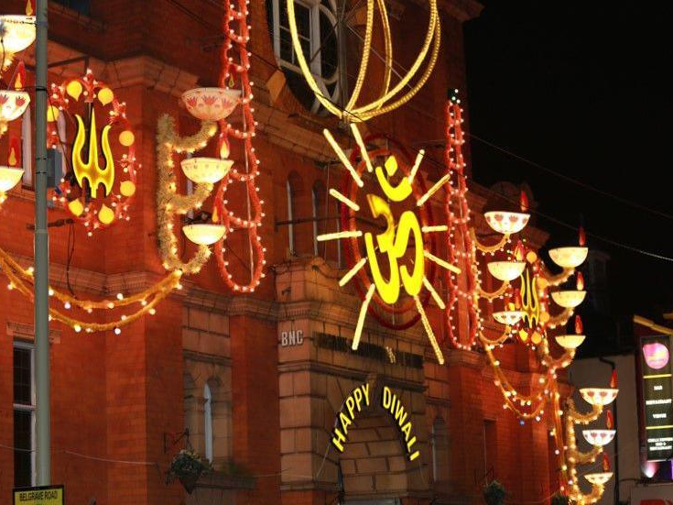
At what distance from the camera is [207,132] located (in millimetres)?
29990

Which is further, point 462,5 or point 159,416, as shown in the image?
point 462,5

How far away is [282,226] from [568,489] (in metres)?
14.7

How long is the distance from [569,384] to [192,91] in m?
23.3

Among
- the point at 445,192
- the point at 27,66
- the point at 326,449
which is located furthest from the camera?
the point at 445,192

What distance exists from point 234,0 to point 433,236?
8.20m

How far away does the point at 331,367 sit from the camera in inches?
1365

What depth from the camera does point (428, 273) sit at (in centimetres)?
3805

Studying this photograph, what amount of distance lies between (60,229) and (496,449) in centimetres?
1800

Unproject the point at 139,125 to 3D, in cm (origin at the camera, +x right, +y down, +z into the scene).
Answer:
(-375, -242, 3036)

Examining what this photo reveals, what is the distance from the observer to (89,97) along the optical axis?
28600mm

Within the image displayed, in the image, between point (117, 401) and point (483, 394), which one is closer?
point (117, 401)

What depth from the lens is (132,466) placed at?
29423 mm

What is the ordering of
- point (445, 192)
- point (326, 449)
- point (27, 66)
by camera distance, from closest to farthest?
1. point (27, 66)
2. point (326, 449)
3. point (445, 192)

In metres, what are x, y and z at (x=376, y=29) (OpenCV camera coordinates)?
(1.02, -5.63, 40.31)

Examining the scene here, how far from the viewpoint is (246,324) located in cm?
3305

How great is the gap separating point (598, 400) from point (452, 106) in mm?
8817

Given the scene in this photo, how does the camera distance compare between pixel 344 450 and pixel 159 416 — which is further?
pixel 344 450

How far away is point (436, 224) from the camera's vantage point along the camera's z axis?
41.8 metres

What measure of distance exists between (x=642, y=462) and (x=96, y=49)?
1221 inches

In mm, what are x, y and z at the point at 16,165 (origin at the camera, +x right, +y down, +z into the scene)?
(-4929, -1338, 24542)

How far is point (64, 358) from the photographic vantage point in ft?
95.6

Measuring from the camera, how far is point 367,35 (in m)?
34.4
